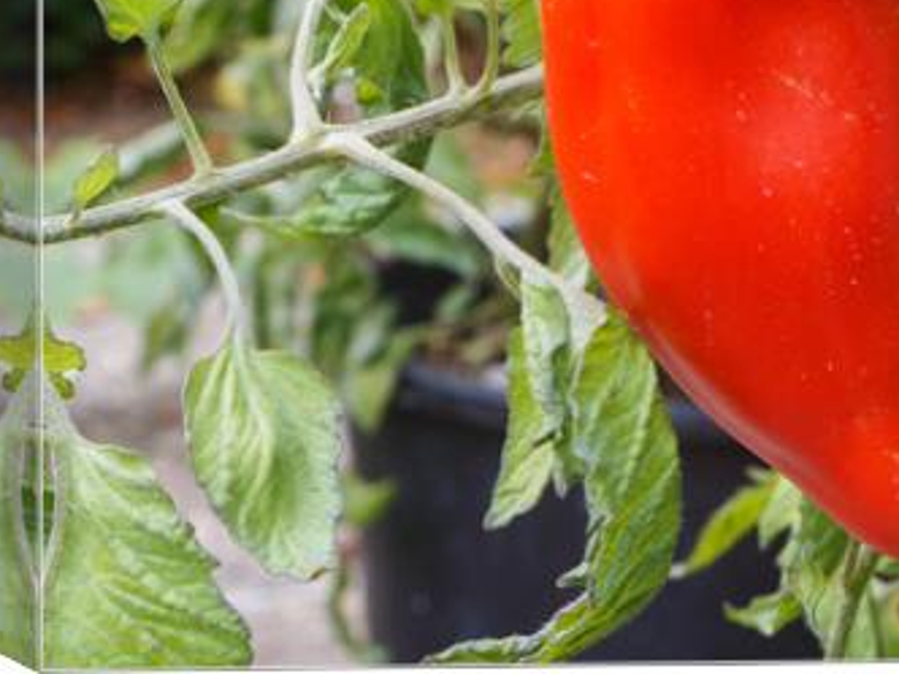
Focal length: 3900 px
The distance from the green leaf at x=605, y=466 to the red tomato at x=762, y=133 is 61 mm.
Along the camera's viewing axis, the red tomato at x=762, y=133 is 618 mm out.
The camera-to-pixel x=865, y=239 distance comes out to 623 mm.
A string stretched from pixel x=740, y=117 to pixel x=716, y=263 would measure 24 mm.
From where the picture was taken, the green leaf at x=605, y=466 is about 632 mm away.
